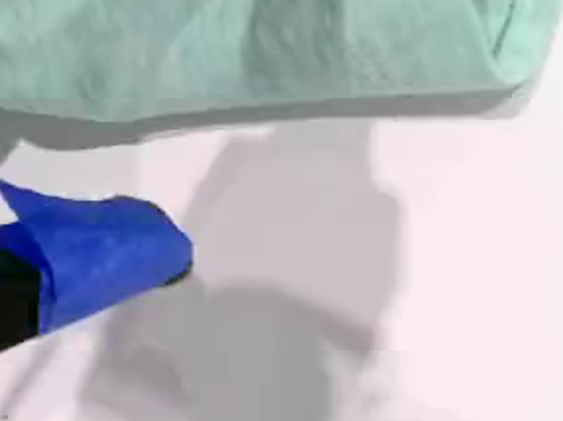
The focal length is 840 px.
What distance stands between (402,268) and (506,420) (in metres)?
0.025

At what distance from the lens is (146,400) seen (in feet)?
0.474

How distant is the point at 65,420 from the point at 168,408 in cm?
2.8

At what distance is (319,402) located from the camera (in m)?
0.122

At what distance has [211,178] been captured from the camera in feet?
0.438

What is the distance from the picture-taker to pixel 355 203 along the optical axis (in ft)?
0.384

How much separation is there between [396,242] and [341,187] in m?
0.012

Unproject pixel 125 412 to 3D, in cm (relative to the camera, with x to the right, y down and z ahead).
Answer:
(-2.8, 4.0, 14.8)

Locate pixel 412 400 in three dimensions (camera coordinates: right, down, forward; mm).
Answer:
(18, 29, 114)

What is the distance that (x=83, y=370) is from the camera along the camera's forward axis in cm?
15.4

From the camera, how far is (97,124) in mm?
151

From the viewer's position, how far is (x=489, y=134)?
0.353 ft

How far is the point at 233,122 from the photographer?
0.132 m

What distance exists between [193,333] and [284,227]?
0.028 m

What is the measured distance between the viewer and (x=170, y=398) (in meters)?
0.141

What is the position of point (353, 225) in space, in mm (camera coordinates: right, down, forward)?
(10, 2, 117)
